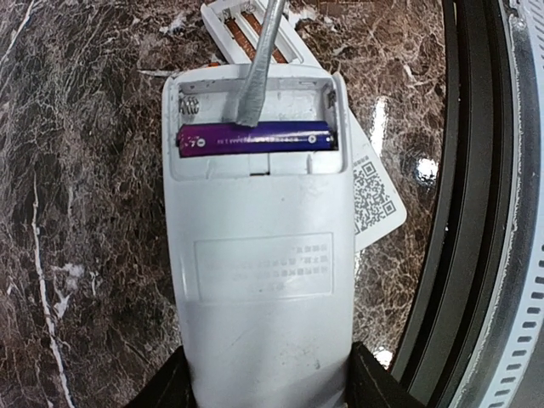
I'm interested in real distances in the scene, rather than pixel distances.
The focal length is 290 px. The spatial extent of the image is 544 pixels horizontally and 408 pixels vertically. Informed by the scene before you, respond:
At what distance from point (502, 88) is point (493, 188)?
72 mm

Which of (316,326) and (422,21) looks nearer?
(316,326)

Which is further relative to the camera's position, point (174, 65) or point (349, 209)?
point (174, 65)

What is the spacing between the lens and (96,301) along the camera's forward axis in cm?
14.6

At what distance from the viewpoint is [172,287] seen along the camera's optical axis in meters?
0.144

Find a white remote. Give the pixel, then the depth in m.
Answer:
(259, 280), 0.078 m

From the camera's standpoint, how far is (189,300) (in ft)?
0.255

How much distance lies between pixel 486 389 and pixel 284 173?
0.209 meters

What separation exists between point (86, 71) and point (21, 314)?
0.174 m

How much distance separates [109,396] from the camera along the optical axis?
0.143 meters

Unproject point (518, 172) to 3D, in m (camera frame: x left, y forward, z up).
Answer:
(-0.161, 0.135, 0.020)

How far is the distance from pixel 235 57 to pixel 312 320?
117mm

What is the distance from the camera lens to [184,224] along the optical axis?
0.254ft

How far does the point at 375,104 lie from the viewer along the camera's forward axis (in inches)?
5.68

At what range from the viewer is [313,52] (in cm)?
14.6

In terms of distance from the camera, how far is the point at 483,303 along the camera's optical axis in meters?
0.137

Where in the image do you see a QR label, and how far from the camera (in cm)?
[374, 191], 12.2 cm

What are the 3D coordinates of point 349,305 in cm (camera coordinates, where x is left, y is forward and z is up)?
(-2.6, 8.2, -3.0)
